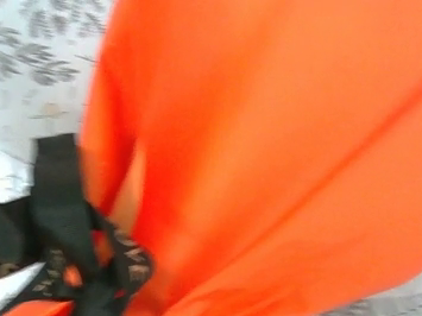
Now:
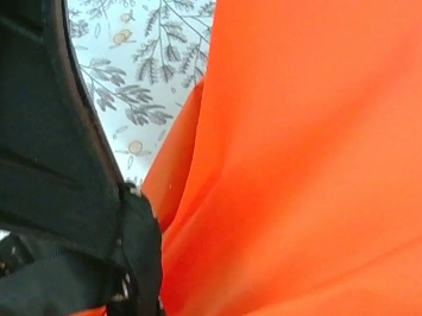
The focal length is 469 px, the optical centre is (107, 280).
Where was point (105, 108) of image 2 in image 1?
[7, 74]
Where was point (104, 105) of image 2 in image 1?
[5, 71]
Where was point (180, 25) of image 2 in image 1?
out of view
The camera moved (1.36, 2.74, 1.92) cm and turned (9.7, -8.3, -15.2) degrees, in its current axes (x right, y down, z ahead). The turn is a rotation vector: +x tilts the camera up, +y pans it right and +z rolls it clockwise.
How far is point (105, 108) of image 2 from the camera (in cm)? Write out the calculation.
Same point in image 1: (7, 74)
Lens distortion: small
Corrected for the turn = (7, 74) rotated by (-9.7, 8.3, 15.2) degrees = (123, 155)
Parallax in y = 155 - 108 = 47 px
Pixels from centre = 155 - 280 = -125 px
Depth = (focal length · move down - pixels from centre · move ahead) / parallax = (469 · 2.74 - (-125) · 1.92) / 47 = (1285.06 - (-240)) / 47 = 1525.06 / 47 = 32.4 cm
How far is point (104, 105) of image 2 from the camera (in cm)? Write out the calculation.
Same point in image 1: (5, 71)
Lens distortion: small
Corrected for the turn = (5, 71) rotated by (-9.7, 8.3, 15.2) degrees = (122, 152)
Parallax in y = 152 - 105 = 47 px
Pixels from centre = 152 - 280 = -128 px
Depth = (focal length · move down - pixels from centre · move ahead) / parallax = (469 · 2.74 - (-128) · 1.92) / 47 = (1285.06 - (-245.76)) / 47 = 1530.82 / 47 = 32.6 cm
